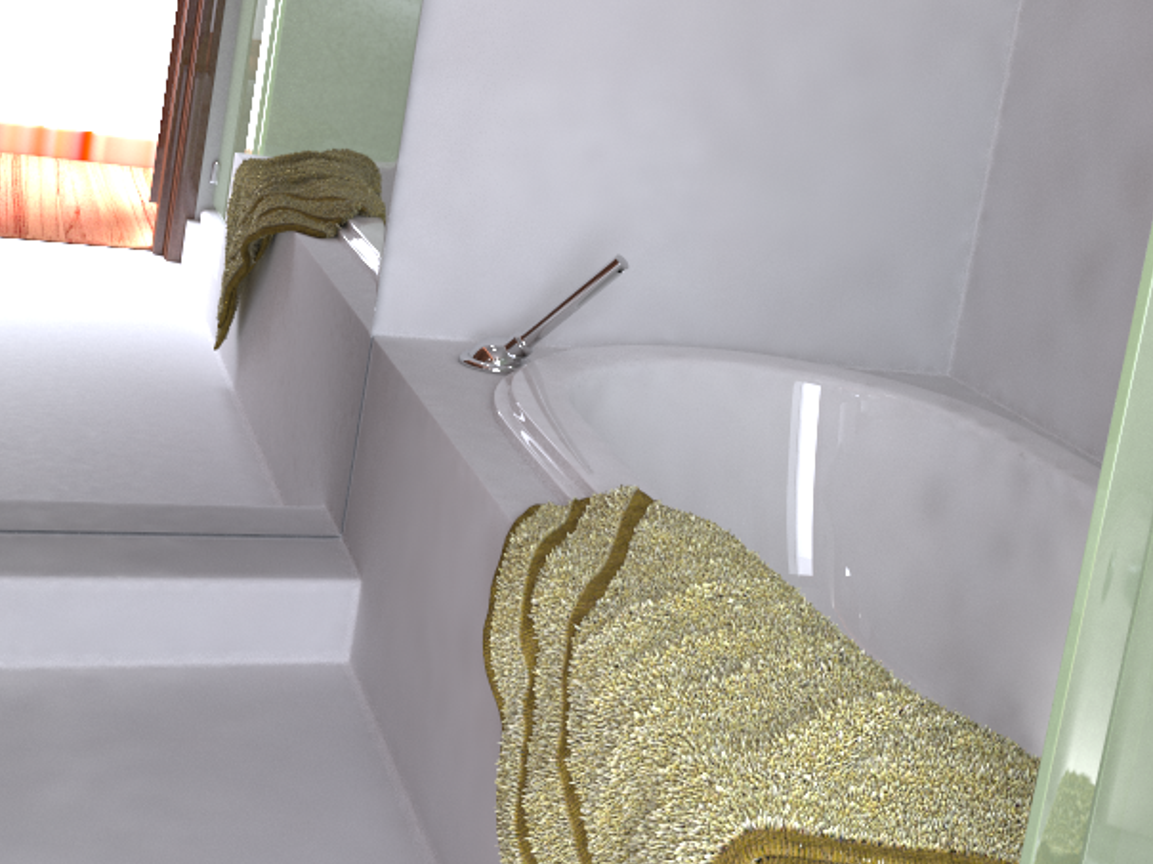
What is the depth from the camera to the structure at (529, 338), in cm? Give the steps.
Edge pixels: (468, 366), (627, 263)
Real size across the line of sight ≈ 28.7 cm
Size in pixels = sqrt((627 - 468)^2 + (366 - 263)^2) = 189 px
Focal length ≈ 1690 px
Distance = focal length * real size / size in pixels = 1690 * 28.7 / 189 = 256.6 cm
